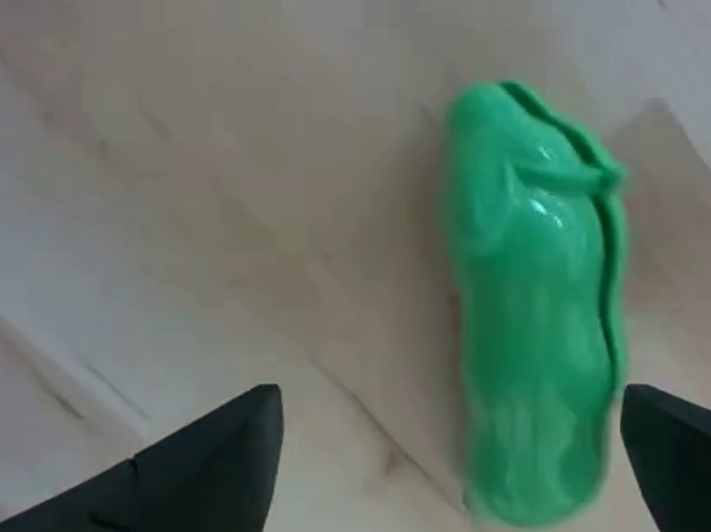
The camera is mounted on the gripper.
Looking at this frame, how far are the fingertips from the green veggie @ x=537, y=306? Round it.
3 cm.
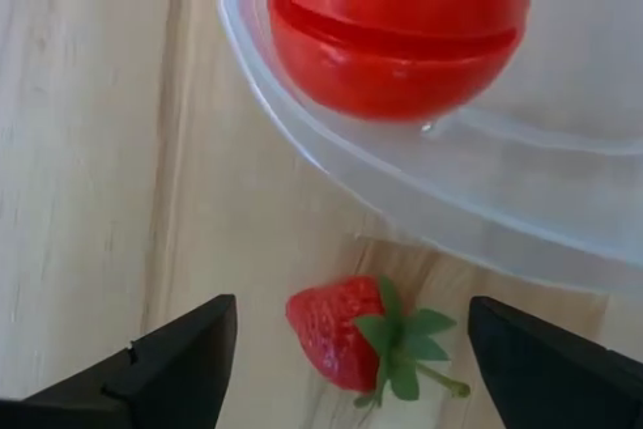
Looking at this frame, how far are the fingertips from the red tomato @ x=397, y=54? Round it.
6 cm.
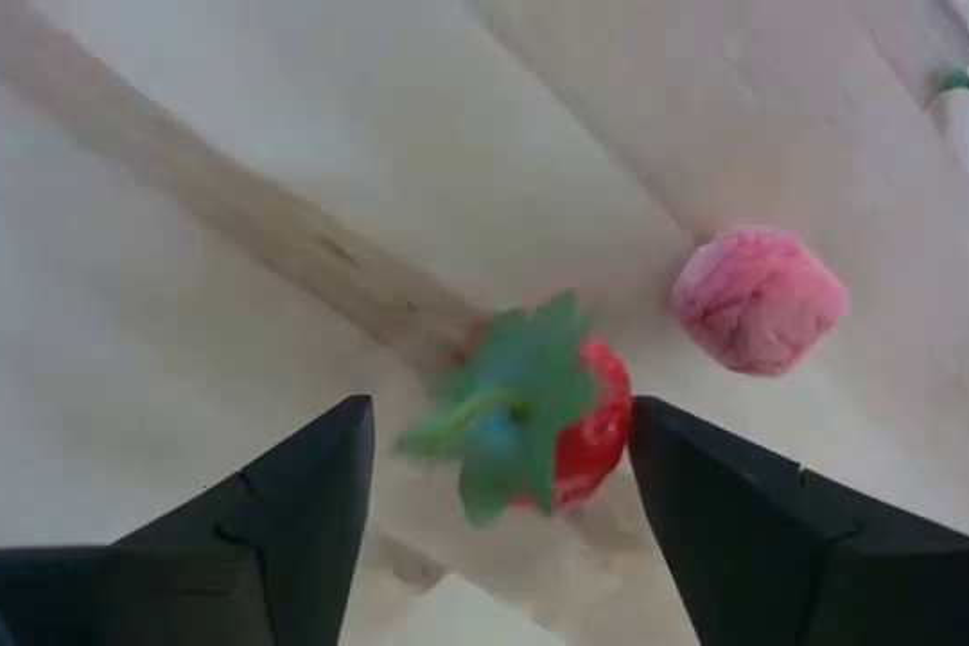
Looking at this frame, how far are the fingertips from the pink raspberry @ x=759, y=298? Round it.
5 cm.
